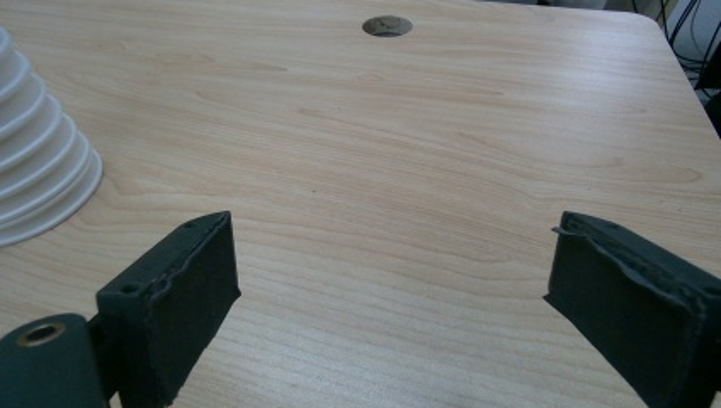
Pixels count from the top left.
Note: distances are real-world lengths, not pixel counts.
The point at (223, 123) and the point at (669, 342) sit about 0.264 meters from each other.
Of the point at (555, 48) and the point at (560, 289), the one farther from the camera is the point at (555, 48).
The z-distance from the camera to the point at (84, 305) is 0.172 meters.
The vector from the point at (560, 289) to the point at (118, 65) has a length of 0.387 meters.
